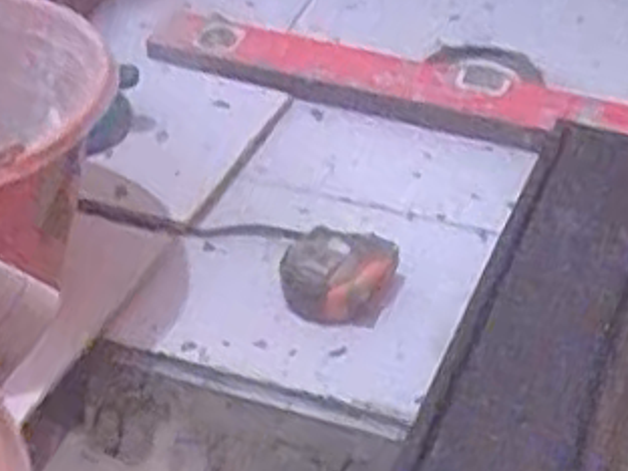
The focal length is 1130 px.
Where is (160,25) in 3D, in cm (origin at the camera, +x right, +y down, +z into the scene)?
(-14.1, -19.3, 103.5)

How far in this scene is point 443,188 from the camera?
89.8 centimetres

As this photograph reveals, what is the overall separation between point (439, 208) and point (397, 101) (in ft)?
0.402

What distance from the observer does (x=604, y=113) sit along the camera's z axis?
93.4cm

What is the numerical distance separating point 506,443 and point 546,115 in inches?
12.70

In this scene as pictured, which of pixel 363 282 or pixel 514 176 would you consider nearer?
pixel 363 282

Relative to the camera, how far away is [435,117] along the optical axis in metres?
0.949

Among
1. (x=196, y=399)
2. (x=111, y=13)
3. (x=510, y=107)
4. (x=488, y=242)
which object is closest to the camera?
(x=196, y=399)

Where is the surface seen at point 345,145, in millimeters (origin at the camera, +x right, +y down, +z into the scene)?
(25, -74, 938)

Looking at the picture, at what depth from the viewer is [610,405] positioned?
699 mm

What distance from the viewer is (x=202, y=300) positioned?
78.4cm

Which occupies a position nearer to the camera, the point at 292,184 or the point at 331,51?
the point at 292,184

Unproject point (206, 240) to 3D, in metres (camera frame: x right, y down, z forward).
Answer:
(-0.079, 0.004, 0.824)

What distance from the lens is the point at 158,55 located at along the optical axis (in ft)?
3.345

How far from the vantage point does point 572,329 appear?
73.2 cm

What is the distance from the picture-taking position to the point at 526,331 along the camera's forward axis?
727mm

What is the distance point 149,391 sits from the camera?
746mm

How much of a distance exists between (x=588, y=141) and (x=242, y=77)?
11.88 inches

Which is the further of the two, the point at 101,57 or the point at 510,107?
the point at 510,107

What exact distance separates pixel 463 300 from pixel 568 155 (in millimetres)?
174

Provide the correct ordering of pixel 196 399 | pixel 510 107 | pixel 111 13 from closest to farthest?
pixel 196 399, pixel 510 107, pixel 111 13

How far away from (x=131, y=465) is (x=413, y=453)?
0.178m

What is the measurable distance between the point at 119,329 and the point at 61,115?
15.3 cm
